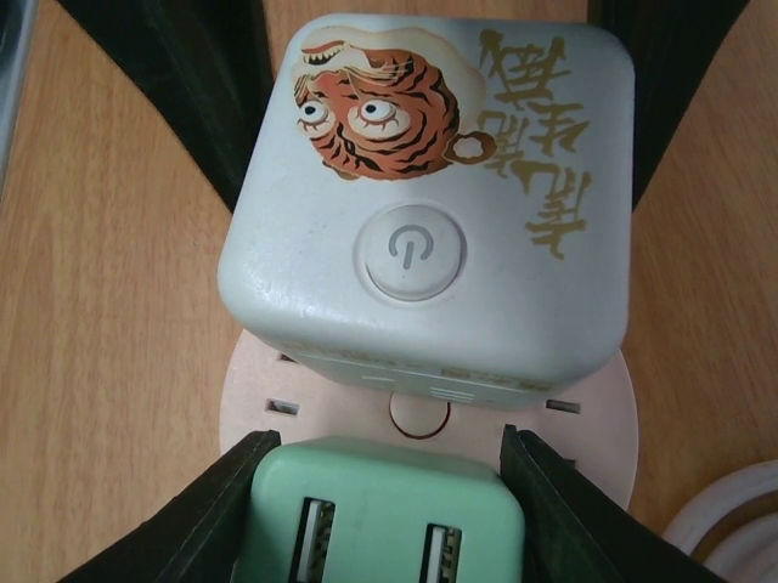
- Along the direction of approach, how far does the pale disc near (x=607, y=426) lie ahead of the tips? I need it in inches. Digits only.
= 1.3
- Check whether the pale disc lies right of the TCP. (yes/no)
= yes
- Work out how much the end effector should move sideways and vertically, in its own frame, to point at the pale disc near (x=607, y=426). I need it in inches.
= right 2.4, down 0.8
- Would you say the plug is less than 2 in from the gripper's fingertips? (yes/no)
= yes
